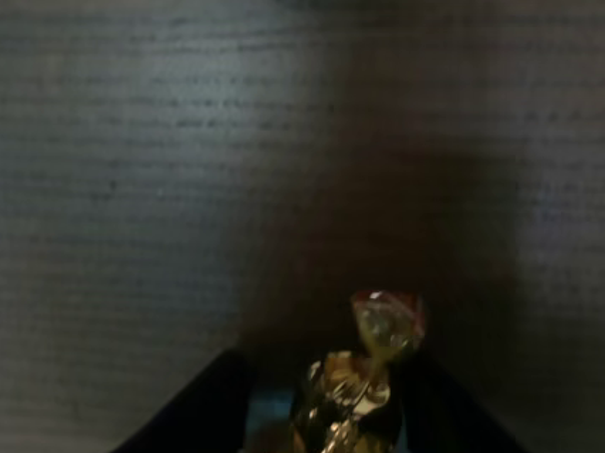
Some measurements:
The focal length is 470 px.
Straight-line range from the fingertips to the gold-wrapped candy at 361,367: 1.7cm.
